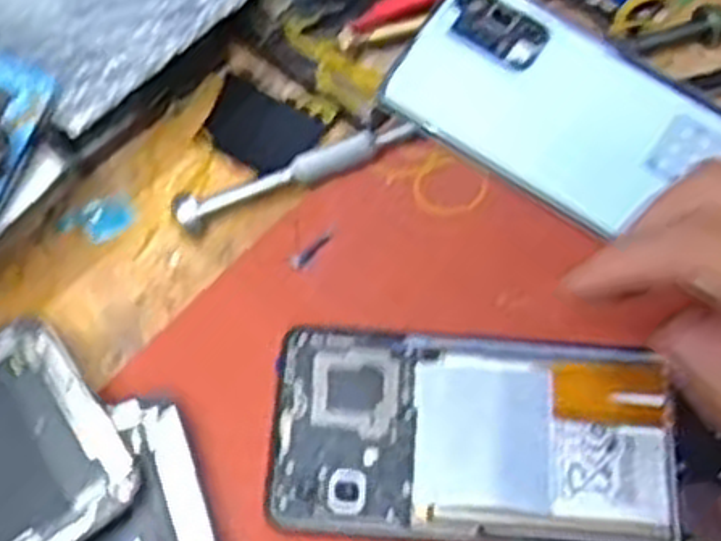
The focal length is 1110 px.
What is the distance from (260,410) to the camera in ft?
1.257

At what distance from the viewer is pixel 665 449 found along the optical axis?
0.377m

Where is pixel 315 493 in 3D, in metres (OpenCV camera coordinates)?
(-0.015, 0.073, 0.371)

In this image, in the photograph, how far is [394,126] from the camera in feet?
1.410

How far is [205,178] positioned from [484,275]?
0.375ft

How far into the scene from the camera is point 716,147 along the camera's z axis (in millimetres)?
427

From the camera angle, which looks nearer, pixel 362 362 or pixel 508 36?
pixel 362 362

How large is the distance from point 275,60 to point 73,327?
0.138 meters

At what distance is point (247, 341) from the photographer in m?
0.395

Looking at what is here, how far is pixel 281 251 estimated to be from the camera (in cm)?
41.5

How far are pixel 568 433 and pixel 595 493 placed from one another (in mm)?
21

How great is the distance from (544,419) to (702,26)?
0.606 ft

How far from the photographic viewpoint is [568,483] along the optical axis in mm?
373

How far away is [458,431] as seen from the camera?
377 mm

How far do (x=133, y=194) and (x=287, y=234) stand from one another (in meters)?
0.065

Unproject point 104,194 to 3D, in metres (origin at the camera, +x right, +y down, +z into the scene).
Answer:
(-0.100, -0.030, 0.429)

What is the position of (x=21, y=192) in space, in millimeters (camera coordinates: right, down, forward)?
(-116, -26, 373)

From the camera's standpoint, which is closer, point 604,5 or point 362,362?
point 362,362

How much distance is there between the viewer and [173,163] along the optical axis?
1.428 ft

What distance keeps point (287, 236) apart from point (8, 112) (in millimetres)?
111
